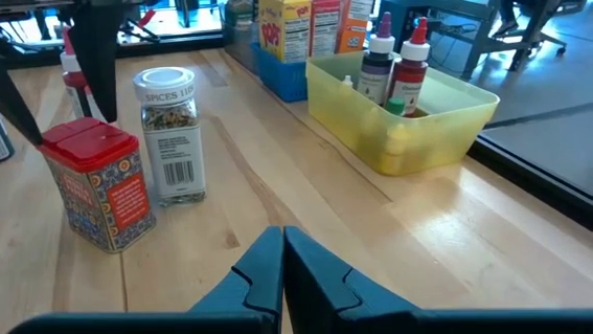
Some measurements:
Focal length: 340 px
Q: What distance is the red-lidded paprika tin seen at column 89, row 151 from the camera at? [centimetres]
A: around 21.6 centimetres
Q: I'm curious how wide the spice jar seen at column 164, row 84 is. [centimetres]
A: around 4.2 centimetres
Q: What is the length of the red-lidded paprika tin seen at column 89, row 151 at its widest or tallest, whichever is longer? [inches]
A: around 3.9 inches
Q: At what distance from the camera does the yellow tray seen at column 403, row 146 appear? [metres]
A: around 0.309 metres
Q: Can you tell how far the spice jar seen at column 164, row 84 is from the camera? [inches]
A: around 9.4 inches
